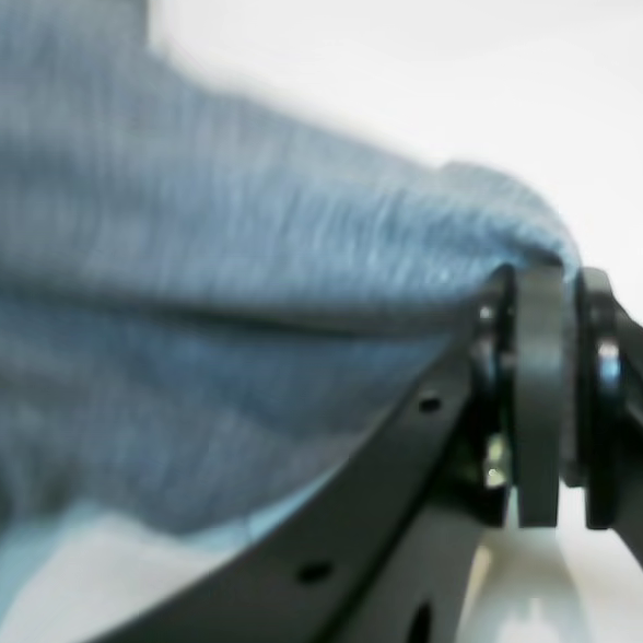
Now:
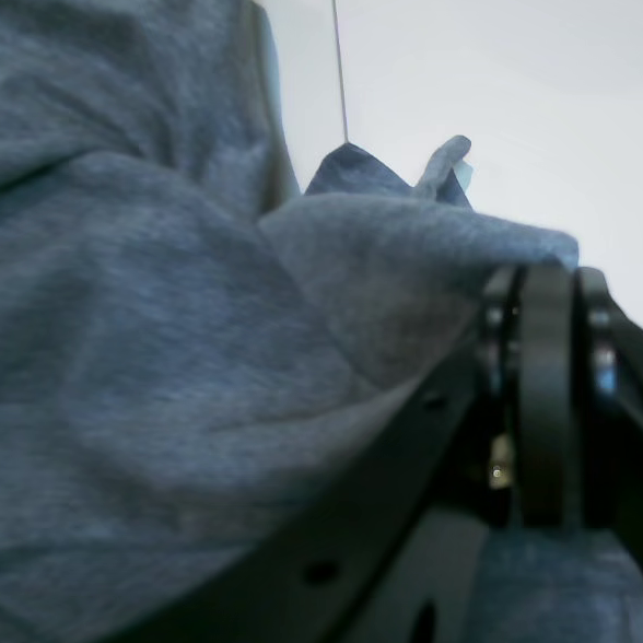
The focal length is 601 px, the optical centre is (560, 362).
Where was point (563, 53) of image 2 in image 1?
[419, 17]
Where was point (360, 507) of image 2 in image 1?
on the gripper
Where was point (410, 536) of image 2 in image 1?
on the gripper
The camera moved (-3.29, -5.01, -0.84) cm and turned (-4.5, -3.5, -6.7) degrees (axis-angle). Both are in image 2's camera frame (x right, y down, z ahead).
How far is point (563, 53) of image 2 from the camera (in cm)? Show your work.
Match in image 1: (419, 17)
Lens distortion: small
With the camera's turn undone = (419, 17) rotated by (4.5, 3.5, 6.7) degrees = (496, -57)
Parallax in y = -57 − 53 = -110 px
Pixels from centre = -57 − 362 = -419 px
Depth = (focal length × move down − pixels from centre × move ahead) ÷ parallax = (601 × (-5.01) − (-419) × (-0.84)) ÷ (-110) = (-3011.01 − 351.96) ÷ (-110) = -3362.97 ÷ (-110) = 30.6 cm
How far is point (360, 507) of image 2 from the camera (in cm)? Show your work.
Match in image 1: it moves with the camera, so can't triangulate
Depth by eye ≈ 6.7 cm
